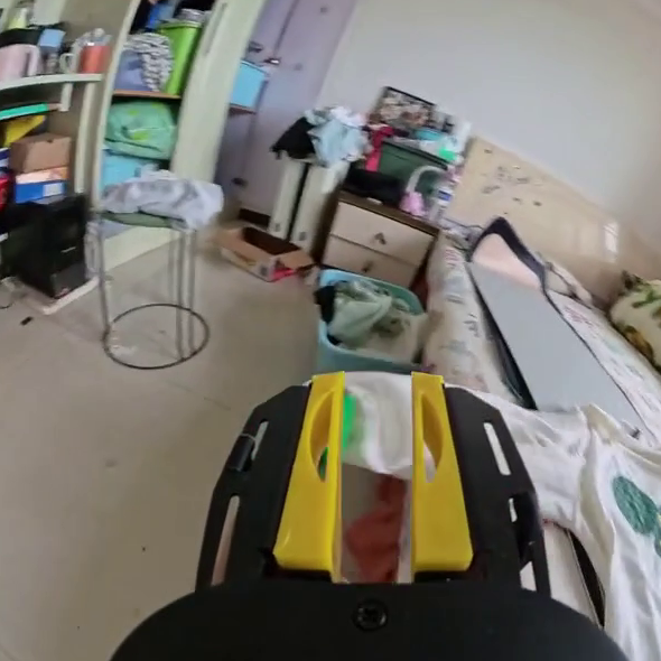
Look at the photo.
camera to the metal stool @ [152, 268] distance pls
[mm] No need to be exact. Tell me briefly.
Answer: The depth is 1508 millimetres.
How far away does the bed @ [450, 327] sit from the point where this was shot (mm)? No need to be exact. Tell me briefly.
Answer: It's 711 millimetres away.
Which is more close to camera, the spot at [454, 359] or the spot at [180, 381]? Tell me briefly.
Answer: The spot at [454, 359], it seems.
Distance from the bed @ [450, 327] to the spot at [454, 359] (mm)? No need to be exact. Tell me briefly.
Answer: They're about 141 millimetres apart.
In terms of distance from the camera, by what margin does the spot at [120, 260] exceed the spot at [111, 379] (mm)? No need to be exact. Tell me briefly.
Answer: Depth difference is 545 millimetres.
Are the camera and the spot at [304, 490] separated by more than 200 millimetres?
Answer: no
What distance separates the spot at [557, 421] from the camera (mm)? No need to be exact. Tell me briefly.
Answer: About 414 millimetres from the camera.
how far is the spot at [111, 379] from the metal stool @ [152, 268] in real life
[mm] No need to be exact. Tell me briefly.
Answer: About 801 millimetres.
